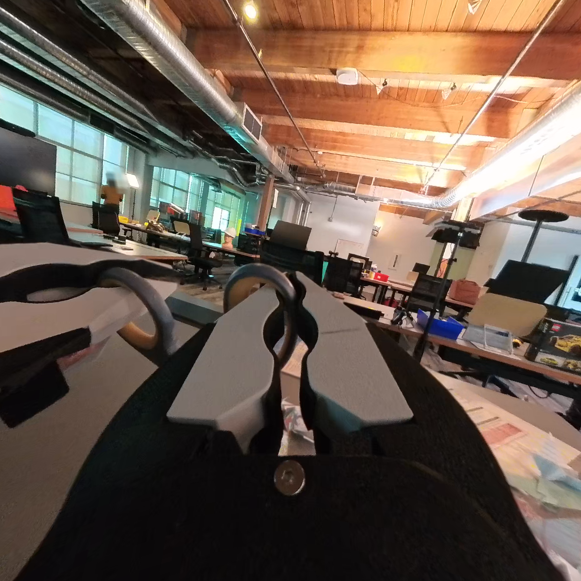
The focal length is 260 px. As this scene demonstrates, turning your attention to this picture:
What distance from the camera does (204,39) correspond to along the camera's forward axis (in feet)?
11.595

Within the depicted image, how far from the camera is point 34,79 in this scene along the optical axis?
5020 millimetres

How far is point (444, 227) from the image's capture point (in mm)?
1555

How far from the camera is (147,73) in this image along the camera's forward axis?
4.555 meters

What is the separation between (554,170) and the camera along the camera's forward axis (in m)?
3.453

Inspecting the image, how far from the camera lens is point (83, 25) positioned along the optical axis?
3.527m

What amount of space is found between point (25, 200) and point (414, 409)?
9.293 ft

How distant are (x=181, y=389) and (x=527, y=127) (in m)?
4.204

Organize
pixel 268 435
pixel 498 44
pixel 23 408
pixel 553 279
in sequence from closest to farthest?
pixel 23 408
pixel 268 435
pixel 553 279
pixel 498 44

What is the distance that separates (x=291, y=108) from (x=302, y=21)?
1486 millimetres

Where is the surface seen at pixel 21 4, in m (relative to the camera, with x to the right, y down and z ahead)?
(-3.657, -3.866, 3.677)

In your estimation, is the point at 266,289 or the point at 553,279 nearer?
the point at 266,289

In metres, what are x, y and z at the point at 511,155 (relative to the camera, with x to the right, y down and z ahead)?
(2.799, -1.688, 3.326)

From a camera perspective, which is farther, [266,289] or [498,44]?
[498,44]

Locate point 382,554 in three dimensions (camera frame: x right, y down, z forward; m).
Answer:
(0.015, 0.042, 0.040)

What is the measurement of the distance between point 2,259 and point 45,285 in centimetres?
1.9

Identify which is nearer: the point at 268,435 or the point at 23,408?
the point at 23,408

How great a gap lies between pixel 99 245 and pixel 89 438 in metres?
2.616

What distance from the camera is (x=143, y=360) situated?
38.5 cm

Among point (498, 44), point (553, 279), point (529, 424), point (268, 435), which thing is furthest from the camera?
point (498, 44)

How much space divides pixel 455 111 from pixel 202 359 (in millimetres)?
5118

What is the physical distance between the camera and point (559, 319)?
7.075ft

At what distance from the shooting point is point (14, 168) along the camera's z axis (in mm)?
4692
